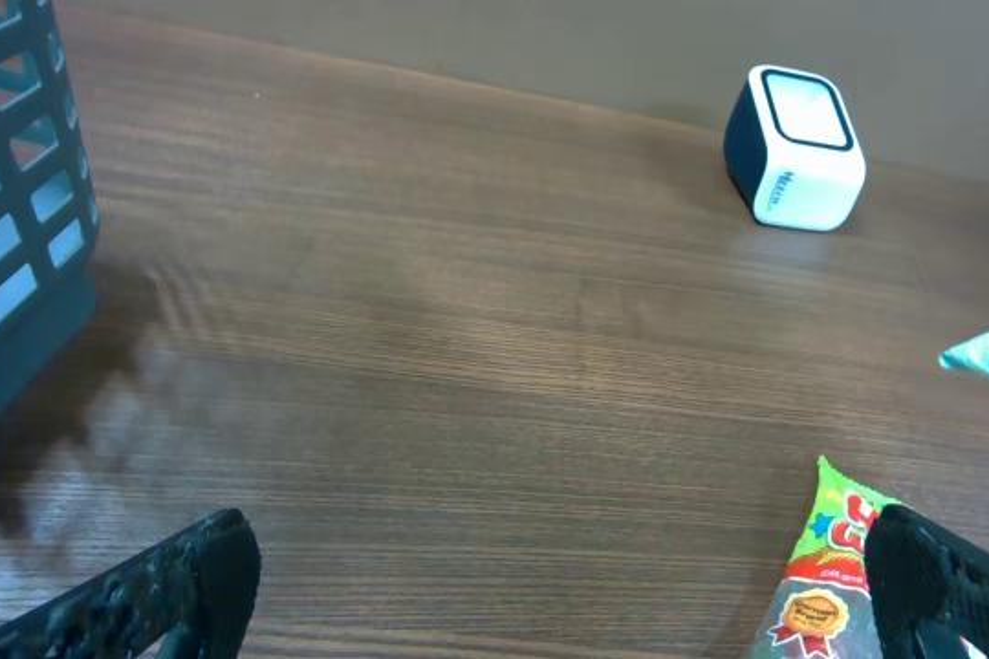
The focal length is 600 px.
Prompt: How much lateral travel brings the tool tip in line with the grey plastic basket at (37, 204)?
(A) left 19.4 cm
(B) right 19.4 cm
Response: A

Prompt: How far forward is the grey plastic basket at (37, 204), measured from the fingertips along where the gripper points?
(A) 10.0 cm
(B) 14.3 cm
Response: B

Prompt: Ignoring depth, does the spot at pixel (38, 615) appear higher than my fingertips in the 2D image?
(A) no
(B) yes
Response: A

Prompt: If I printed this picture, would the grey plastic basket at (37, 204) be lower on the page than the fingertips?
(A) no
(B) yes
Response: A

